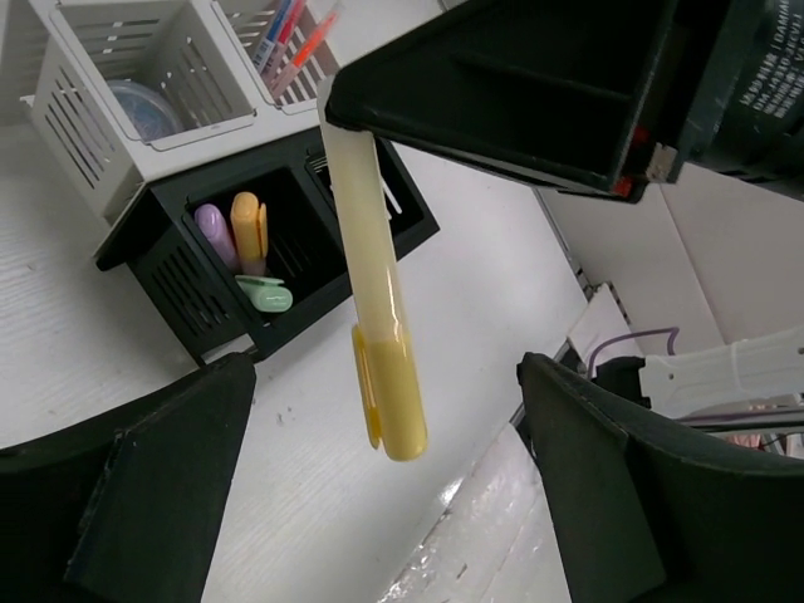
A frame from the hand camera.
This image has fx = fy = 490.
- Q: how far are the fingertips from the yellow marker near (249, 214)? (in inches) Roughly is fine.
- About 7 inches from the yellow marker near (249, 214).
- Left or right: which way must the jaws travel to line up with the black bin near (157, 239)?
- Hmm, left.
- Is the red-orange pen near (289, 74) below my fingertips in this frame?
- No.
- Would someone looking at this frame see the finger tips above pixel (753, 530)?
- Yes.
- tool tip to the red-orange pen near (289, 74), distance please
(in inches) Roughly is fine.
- Approximately 11 inches.
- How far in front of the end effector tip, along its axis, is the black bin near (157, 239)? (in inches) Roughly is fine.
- Approx. 5 inches.
